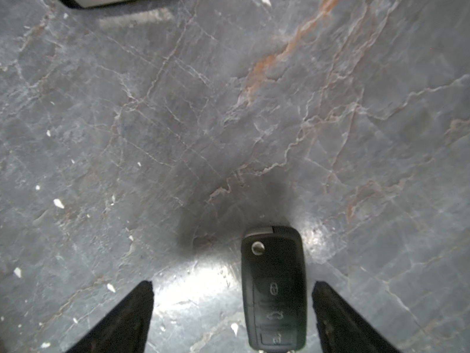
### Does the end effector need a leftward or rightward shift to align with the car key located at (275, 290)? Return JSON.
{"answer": "right"}

